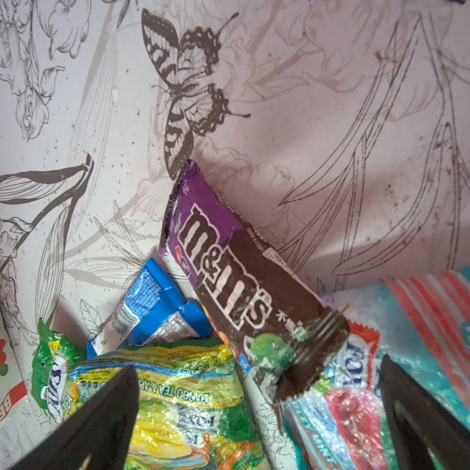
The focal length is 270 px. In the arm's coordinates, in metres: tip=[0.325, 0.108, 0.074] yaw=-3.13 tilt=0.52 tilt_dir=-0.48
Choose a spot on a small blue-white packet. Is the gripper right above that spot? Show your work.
Small blue-white packet: pixel (150, 310)
Where the gripper would land: (270, 355)
Offset right in the picture ~ -0.107 m
Offset up in the picture ~ -0.025 m (measured parallel to the ground, though from here the point appears above the landing spot)
Picture right, in the arm's axes = (cos(yaw), sin(yaw)) = (cos(-3.13), sin(-3.13)) = (-1.000, -0.012)
Picture up, in the arm's axes = (-sin(yaw), cos(yaw)) = (0.012, -1.000)
Move = offset right * picture right + offset up * picture up = -0.107 * (-1.000, -0.012) + (-0.025) * (0.012, -1.000) = (0.107, 0.026) m
New position = tip + move = (0.325, 0.108) + (0.107, 0.026) = (0.432, 0.134) m
Length of the move = sqrt(0.107**2 + 0.026**2) = 0.110 m
Lined up (within 0.02 m)? 0.110 >= 0.02, so no
